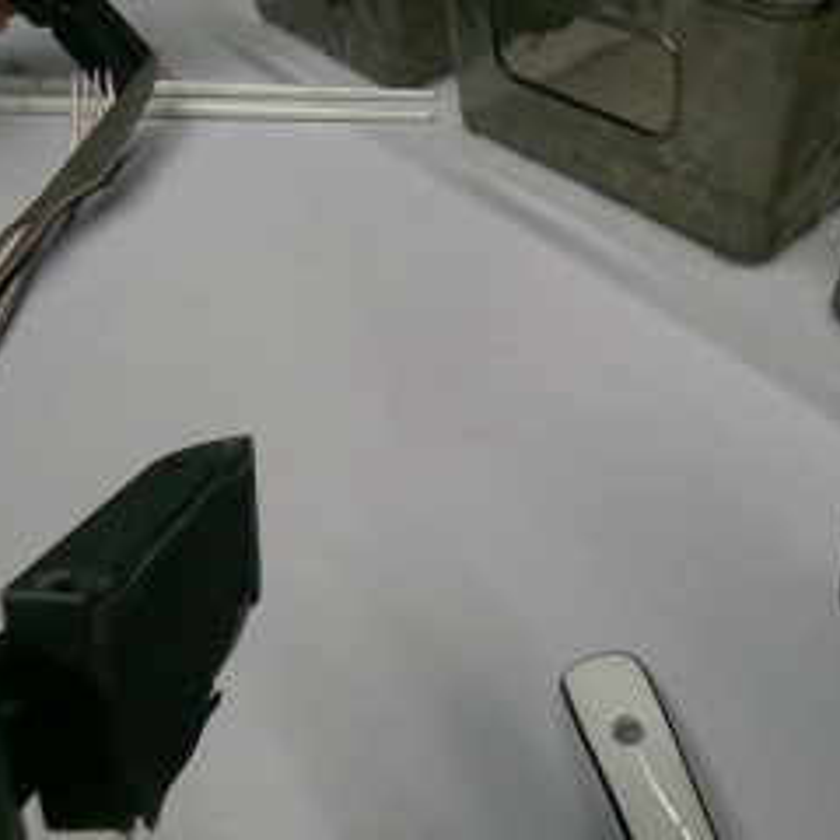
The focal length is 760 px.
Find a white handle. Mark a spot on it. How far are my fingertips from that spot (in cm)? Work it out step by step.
Where the fingertips would meet: pixel (535, 464), depth ≈ 11.2 cm
White handle: pixel (614, 698), depth ≈ 14.7 cm
Forward = object depth - fingertip depth = 14.7 - 11.2 = 3.5 cm
Right of the fingertips ≈ 1.8 cm
Down from the fingertips ≈ 4.7 cm
Straight-line distance = √(forward² + right² + down²) = √(3.5² + 1.8² + 4.7²) = 6.1 cm
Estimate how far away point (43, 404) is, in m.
0.234
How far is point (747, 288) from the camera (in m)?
0.230
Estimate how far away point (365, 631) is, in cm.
17.0
